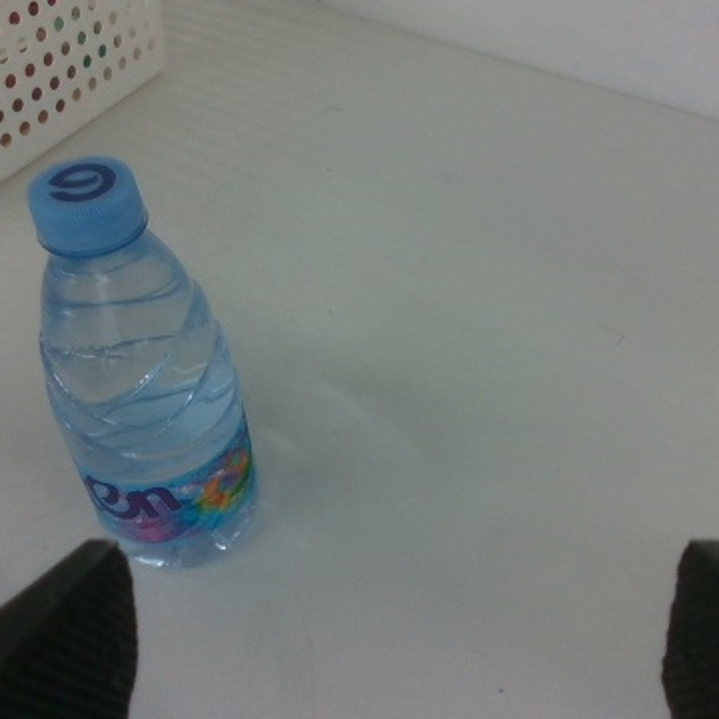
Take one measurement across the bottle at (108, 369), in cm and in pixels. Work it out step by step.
Actual span ≈ 6.1 cm
Edge pixels: (45, 390), (223, 334)
Span in the image = sqrt((223 - 45)^2 + (390 - 334)^2) = 187 px
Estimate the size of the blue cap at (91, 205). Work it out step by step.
Actual span ≈ 3.1 cm
Edge pixels: (34, 223), (139, 190)
Span in the image = sqrt((139 - 34)^2 + (223 - 190)^2) = 110 px
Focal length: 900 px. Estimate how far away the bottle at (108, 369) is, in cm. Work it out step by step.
Distance = focal length * actual span / span in the image = 900 * 6.1 / 187 = 29.4 cm
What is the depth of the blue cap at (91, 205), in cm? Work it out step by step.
Distance = focal length * actual span / span in the image = 900 * 3.1 / 110 = 25.4 cm
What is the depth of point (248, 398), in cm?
43.1
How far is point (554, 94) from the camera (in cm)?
60.8
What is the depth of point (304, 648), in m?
0.34
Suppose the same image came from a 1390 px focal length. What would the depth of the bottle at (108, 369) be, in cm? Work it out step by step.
Distance = focal length * actual span / span in the image = 1390 * 6.1 / 187 = 45.3 cm
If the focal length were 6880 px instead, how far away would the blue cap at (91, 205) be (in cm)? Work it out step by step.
Distance = focal length * actual span / span in the image = 6880 * 3.1 / 110 = 193.9 cm
